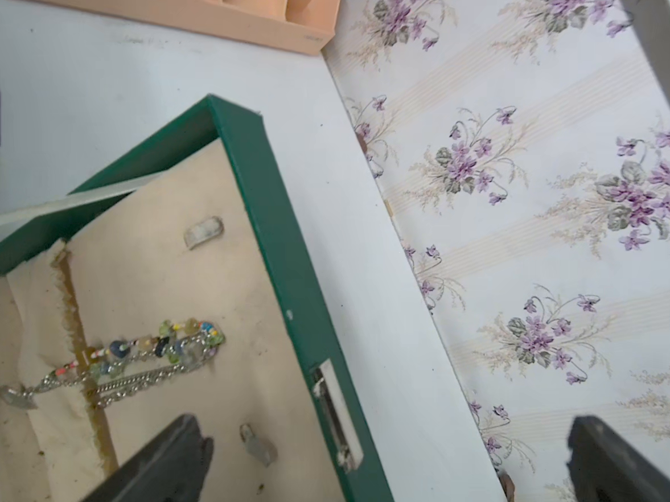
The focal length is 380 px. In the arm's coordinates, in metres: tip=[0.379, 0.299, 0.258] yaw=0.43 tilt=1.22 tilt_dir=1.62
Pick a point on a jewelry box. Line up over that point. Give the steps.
Jewelry box: at (281, 233)
Spot straight below the gripper: (99, 469)
Offset right in the image ~ -0.017 m (measured in the arm's xy plane; from this camera angle, the point appears right of the landing spot)
Offset up in the image ~ 0.064 m
Image right, in the arm's axes = (cos(yaw), sin(yaw)) = (cos(0.43), sin(0.43)) = (0.909, 0.417)
Image up, in the arm's axes = (-sin(yaw), cos(yaw)) = (-0.417, 0.909)
Move = offset right * image right + offset up * image up = -0.017 * (0.909, 0.417) + 0.064 * (-0.417, 0.909) = (-0.042, 0.051) m
Target = tip + move = (0.379, 0.299) + (-0.042, 0.051) = (0.337, 0.350) m
Distance to move = sqrt((-0.042)**2 + 0.051**2) = 0.066 m
Lined up before moving (within 0.02 m)? 0.066 >= 0.02, so no
